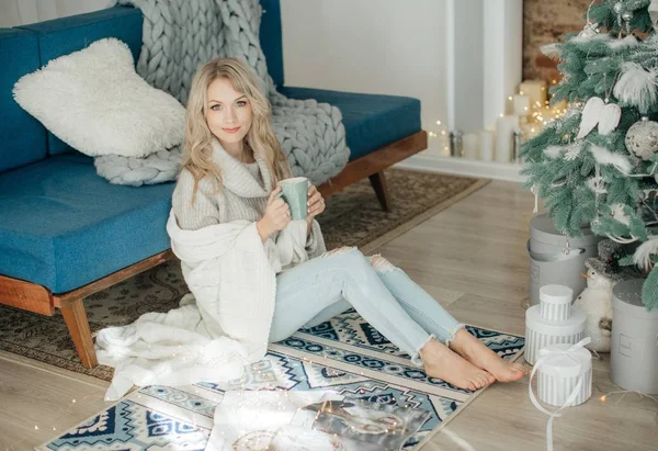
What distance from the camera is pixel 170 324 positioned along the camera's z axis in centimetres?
260

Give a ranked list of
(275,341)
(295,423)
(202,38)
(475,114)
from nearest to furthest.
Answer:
1. (295,423)
2. (275,341)
3. (202,38)
4. (475,114)

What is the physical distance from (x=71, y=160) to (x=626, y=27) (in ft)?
5.52

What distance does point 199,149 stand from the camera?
2.46 m

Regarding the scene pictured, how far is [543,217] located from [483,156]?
4.88ft

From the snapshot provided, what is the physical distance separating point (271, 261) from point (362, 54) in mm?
2183

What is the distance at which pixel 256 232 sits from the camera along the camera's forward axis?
93.4 inches

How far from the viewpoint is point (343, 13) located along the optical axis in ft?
14.5

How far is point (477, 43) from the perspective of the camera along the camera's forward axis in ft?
13.7

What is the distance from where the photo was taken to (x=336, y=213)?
368 centimetres

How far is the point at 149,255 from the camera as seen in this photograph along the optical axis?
8.54 ft

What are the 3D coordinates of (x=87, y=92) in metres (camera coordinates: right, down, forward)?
(-0.73, -0.40, 2.92)

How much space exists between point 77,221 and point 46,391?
0.43 metres

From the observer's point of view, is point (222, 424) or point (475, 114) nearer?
point (222, 424)

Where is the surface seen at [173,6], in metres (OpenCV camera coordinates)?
(-0.52, -0.74, 3.26)

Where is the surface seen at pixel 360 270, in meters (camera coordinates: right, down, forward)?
(0.08, 0.11, 2.35)

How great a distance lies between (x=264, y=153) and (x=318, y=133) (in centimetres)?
63

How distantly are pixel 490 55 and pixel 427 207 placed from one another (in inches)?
34.0

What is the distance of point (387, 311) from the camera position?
91.5 inches

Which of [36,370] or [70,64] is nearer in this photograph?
[36,370]

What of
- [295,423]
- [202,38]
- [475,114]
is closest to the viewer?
[295,423]

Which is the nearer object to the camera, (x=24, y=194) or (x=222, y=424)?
(x=222, y=424)

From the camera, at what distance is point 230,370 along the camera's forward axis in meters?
2.38
